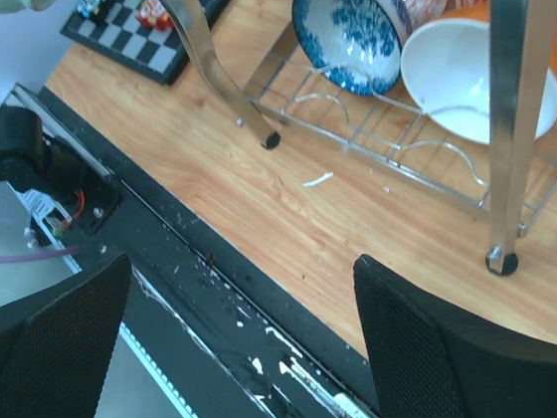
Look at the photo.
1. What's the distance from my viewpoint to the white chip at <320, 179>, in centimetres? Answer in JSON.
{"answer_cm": 44.7}
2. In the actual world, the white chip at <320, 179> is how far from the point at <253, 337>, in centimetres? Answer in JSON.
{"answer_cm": 17.3}
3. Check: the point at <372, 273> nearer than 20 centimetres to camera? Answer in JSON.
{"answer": true}
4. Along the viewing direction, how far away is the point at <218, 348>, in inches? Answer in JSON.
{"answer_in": 17.0}
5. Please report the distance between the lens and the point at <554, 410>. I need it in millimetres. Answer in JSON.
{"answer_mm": 53}
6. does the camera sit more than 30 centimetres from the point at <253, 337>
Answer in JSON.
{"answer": true}
